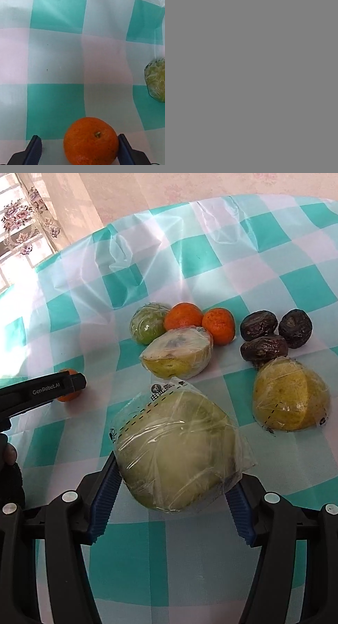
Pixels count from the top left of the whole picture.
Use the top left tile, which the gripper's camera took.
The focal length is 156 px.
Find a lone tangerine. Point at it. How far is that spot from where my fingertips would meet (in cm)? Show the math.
Where the fingertips would meet: at (78, 140), depth ≈ 13.1 cm
Lone tangerine: at (91, 144), depth ≈ 9.9 cm
Forward = object depth - fingertip depth = 9.9 - 13.1 = -3.2 cm
Right of the fingertips ≈ 0.8 cm
Down from the fingertips ≈ -0.6 cm
Distance = √(forward² + right² + down²) = √((-3.2)² + 0.8² + (-0.6)²) = 3.4 cm
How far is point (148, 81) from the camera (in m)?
0.168
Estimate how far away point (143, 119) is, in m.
0.152
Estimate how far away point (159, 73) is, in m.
0.156
